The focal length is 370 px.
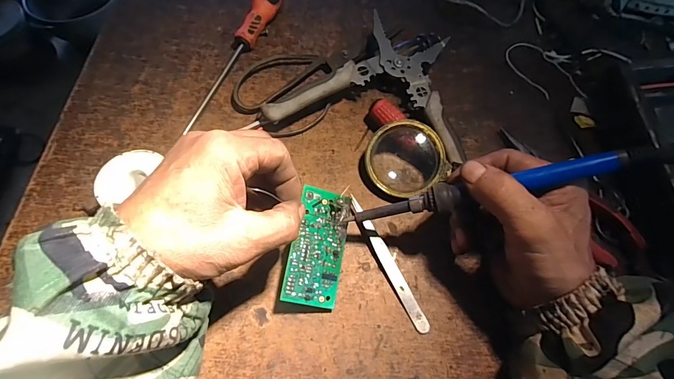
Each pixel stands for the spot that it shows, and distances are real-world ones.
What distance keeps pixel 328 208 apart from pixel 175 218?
126 mm

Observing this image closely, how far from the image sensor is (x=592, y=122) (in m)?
0.37

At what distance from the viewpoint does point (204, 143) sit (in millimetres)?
211

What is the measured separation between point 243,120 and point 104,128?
0.13 meters

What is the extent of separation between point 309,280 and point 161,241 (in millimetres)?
118

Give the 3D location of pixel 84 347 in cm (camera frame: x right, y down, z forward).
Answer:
(-11.5, 7.2, 16.9)

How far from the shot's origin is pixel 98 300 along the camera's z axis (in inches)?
6.94

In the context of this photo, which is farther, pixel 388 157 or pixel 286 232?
pixel 388 157

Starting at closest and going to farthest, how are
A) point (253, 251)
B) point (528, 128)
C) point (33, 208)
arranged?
1. point (253, 251)
2. point (33, 208)
3. point (528, 128)

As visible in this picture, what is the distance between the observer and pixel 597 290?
22.5 cm

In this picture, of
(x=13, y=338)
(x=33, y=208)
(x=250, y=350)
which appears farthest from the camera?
(x=33, y=208)

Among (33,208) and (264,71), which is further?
(264,71)

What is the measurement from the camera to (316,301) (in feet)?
0.91

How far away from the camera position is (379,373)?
269 mm

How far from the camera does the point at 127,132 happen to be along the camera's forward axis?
1.136 ft

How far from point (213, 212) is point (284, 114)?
155 mm

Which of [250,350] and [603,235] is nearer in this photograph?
[250,350]

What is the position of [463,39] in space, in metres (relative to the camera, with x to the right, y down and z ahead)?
(0.145, -0.172, 0.426)

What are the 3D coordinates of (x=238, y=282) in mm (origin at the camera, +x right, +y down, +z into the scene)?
(-78, 73, 293)

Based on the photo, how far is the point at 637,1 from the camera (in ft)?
1.48

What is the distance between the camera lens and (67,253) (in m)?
0.18

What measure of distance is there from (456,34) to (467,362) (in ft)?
1.14

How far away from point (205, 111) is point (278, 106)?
0.260 feet
